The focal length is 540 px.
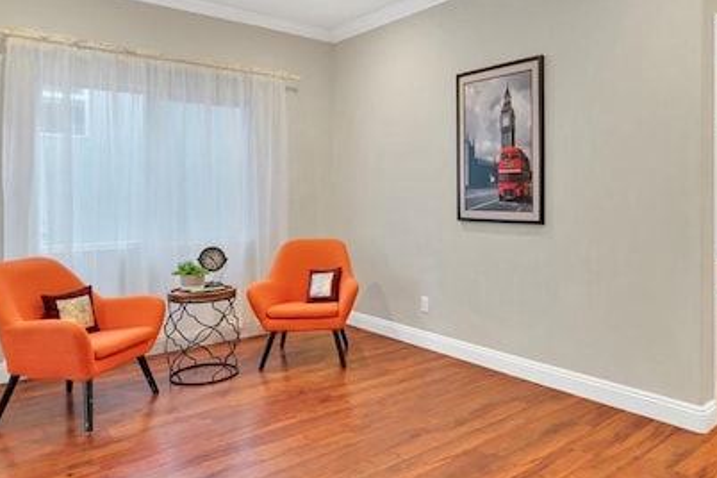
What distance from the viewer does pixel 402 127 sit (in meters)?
4.60

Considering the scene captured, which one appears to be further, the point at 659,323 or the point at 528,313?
the point at 528,313

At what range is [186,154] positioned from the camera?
182 inches

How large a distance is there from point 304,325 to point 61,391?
60.8 inches

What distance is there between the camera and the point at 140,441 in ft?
10.1

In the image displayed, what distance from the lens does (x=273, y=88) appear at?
4976 mm

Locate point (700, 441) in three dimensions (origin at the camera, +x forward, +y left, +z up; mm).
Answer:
(2564, -1716, -1019)

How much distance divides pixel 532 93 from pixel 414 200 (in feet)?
4.76

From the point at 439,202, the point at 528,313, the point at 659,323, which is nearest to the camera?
the point at 659,323

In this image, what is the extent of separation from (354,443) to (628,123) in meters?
2.27

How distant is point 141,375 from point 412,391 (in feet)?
6.35

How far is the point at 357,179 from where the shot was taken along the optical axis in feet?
16.9

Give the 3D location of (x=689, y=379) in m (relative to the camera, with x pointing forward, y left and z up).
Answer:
(2.67, -1.74, -0.74)

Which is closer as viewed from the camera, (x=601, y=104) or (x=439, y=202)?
(x=601, y=104)

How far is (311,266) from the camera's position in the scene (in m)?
4.56

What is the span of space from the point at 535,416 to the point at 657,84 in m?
1.96

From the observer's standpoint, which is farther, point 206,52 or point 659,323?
point 206,52

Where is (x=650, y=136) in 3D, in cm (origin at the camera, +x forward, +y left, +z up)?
(274, -160, 56)

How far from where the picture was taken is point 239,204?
489 cm

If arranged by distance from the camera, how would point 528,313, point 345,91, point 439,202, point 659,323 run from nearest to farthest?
point 659,323 < point 528,313 < point 439,202 < point 345,91

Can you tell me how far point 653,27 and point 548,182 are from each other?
1.10 metres

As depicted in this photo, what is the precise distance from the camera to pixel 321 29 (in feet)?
17.1

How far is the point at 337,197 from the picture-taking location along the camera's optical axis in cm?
543
